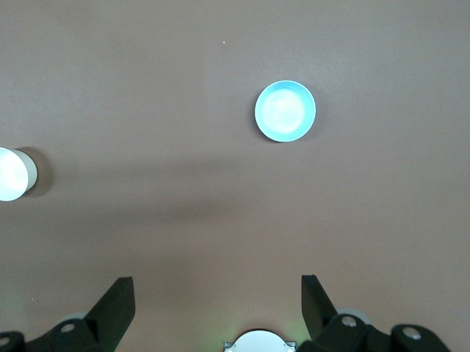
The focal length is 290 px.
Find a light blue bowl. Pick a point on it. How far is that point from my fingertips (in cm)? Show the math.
Where the fingertips would meet: pixel (218, 280), depth ≈ 16.4 cm
Light blue bowl: pixel (284, 109), depth ≈ 60.3 cm
Forward = object depth − fingertip depth = 60.3 − 16.4 = 43.9 cm
Right of the fingertips ≈ 11.2 cm
Down from the fingertips ≈ -20.3 cm
Distance = √(forward² + right² + down²) = √(43.9² + 11.2² + (-20.3)²) = 49.6 cm
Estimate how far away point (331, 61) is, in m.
0.585
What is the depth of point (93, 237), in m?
0.695
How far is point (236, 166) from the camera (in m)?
0.641
